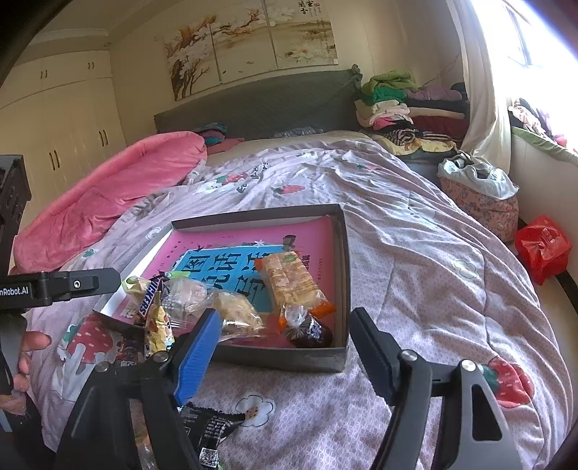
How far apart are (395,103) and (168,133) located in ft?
4.916

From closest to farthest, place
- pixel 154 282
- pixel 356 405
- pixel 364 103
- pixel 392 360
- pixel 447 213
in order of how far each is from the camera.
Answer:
pixel 392 360 → pixel 356 405 → pixel 154 282 → pixel 447 213 → pixel 364 103

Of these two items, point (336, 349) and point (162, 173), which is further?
point (162, 173)

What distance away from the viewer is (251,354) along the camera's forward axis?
0.149 m

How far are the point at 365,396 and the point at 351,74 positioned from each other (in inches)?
87.82

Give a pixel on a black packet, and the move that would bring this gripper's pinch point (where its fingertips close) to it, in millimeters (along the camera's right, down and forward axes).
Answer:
[209,423], offset (-55, 82, -16)

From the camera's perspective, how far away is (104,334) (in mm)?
193

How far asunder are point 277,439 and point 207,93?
2.623 m

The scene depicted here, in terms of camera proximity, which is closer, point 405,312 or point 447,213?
point 405,312

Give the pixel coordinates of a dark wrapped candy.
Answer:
[306, 333]

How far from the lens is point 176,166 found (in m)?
0.822

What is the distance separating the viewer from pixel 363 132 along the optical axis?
149.9cm

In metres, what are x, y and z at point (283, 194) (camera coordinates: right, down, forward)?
(-0.007, -0.129, 0.478)

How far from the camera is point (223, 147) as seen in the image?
167.1 cm

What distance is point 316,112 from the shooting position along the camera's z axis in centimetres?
169.6

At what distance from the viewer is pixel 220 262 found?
286 mm

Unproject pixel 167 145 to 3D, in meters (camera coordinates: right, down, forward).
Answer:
(-0.554, -0.496, 0.836)

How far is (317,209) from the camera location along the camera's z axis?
0.317 m

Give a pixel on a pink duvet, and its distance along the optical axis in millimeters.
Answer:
[119,188], 615 millimeters

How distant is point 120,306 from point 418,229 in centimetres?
42.7
